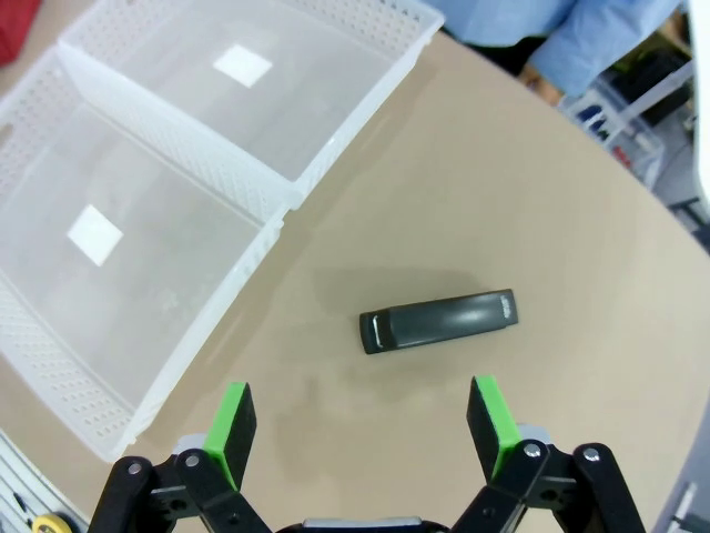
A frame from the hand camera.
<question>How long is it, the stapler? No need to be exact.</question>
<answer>5 inches</answer>
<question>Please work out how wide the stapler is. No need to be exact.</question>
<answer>1 inch</answer>
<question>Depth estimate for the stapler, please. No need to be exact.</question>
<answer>10 inches</answer>
